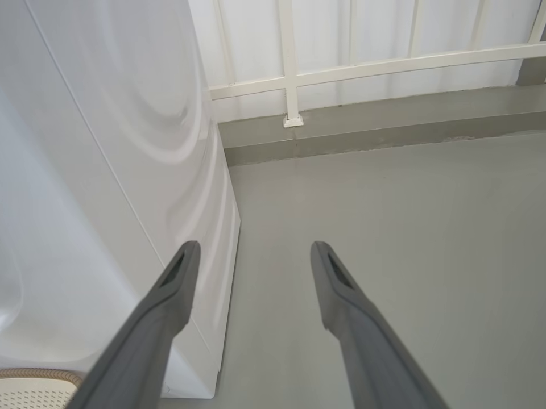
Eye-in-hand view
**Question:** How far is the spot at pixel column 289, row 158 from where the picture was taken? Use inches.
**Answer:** 38.8 in

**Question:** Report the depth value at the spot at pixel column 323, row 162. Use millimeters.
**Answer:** 949 mm

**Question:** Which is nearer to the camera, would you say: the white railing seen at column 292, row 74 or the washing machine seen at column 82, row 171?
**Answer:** the washing machine

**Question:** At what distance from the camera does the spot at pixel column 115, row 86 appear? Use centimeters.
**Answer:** 23.0 cm

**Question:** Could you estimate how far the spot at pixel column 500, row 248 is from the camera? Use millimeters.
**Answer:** 599 mm

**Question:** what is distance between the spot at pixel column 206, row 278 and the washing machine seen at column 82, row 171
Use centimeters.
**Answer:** 28.1 cm

